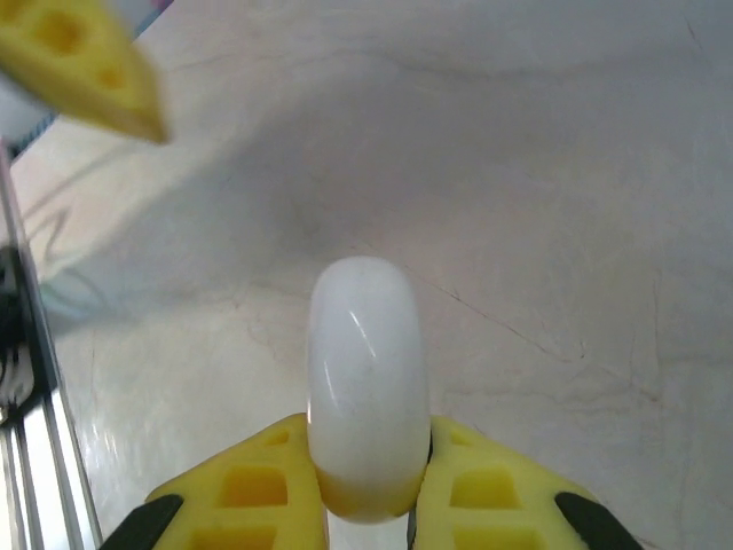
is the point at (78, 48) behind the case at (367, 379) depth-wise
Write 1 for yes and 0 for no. 1
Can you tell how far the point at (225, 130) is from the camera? 15.2 in.
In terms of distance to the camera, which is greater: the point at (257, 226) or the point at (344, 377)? The point at (257, 226).
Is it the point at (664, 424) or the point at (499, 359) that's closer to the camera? The point at (664, 424).
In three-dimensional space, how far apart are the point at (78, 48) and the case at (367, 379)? 4.4 in.
